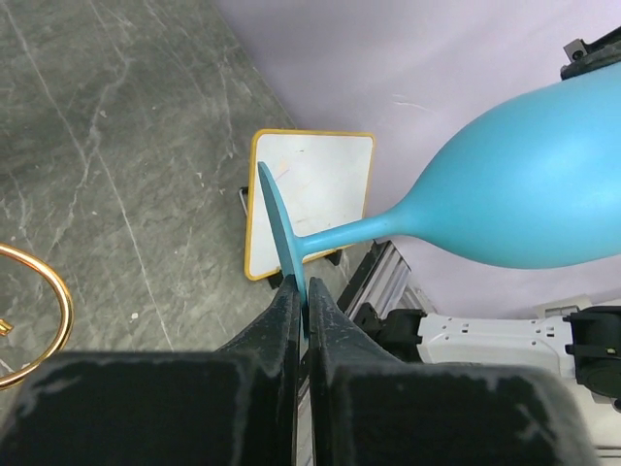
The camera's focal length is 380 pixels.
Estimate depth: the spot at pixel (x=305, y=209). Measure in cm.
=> 59.3
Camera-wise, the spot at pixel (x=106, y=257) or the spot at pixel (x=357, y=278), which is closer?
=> spot at pixel (x=106, y=257)
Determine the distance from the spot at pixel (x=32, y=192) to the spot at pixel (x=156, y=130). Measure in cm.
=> 18.8
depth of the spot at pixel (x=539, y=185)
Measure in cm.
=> 13.8
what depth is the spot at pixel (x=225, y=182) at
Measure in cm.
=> 60.1
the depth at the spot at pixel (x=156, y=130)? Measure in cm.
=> 54.2
